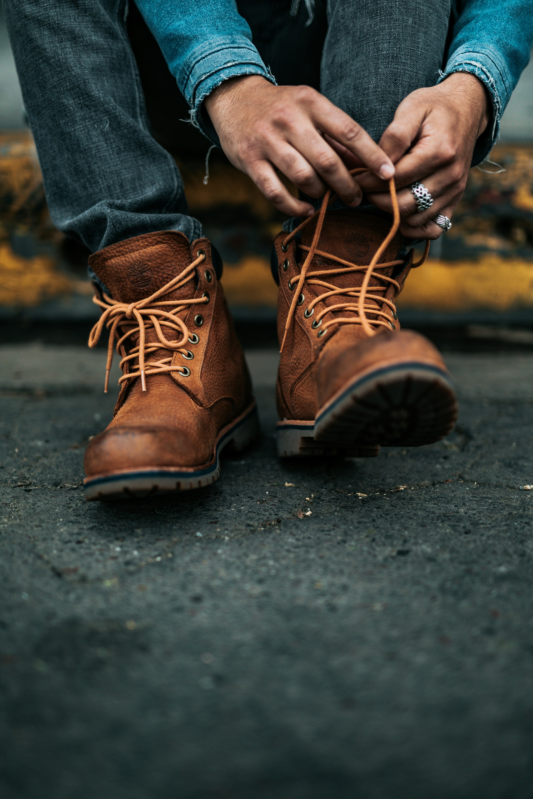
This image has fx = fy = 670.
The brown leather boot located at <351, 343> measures 5 inches across.
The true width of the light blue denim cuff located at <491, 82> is 4 inches.
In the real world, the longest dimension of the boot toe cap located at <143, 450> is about 4 inches.
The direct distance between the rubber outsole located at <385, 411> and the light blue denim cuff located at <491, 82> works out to 14 inches.
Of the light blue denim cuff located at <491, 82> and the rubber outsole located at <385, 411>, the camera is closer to the rubber outsole.
